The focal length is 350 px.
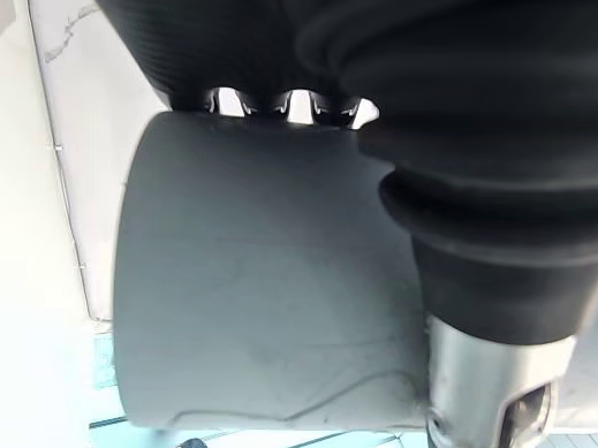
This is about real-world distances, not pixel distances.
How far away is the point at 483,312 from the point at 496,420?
2.6 centimetres

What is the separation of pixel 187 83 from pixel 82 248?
2.479 ft

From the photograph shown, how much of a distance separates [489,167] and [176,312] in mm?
67

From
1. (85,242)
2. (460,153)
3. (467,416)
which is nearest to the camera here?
(460,153)

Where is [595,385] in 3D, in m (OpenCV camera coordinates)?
(0.073, 0.040, 0.079)

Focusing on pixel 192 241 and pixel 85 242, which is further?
pixel 85 242

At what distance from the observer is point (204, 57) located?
0.08m

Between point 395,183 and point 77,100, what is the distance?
600 millimetres

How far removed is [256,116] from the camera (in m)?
0.10

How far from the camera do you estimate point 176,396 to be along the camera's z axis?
82 millimetres

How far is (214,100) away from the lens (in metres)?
0.10

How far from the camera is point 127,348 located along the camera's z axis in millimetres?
79

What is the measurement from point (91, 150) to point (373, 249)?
24.82 inches

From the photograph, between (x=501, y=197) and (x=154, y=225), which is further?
(x=154, y=225)

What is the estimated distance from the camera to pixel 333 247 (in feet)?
0.25

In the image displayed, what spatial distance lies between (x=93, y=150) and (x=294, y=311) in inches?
24.52

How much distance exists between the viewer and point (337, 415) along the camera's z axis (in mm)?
82

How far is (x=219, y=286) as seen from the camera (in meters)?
0.08

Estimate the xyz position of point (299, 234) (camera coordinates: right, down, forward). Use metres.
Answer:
(0.000, 0.002, 0.077)

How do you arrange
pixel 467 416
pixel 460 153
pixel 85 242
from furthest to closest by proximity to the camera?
pixel 85 242 > pixel 467 416 > pixel 460 153

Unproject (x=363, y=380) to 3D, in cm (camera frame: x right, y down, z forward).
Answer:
(1.5, 3.6, 7.9)

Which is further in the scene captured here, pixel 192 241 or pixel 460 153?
pixel 192 241

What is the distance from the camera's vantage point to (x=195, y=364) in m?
0.08
